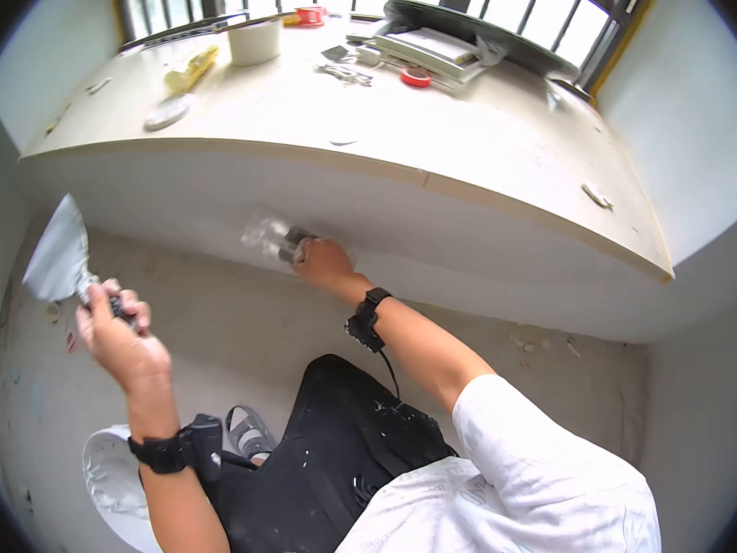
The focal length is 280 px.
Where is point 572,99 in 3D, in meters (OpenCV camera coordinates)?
(0.658, -0.571, 0.598)

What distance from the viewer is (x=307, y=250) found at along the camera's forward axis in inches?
18.59

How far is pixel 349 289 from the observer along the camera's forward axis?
416mm

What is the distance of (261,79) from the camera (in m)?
0.405

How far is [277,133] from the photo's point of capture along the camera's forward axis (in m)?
0.336

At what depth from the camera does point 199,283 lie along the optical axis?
785 mm

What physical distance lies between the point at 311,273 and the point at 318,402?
0.837ft

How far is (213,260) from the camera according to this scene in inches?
31.70

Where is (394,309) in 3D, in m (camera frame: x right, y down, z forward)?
(0.036, 0.045, 0.391)

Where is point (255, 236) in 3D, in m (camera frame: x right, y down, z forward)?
(-0.212, -0.074, 0.499)

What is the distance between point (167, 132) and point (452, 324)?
86.2cm

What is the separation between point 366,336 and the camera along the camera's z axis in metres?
0.434

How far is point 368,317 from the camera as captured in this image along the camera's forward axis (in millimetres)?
401

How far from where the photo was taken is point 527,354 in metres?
0.811
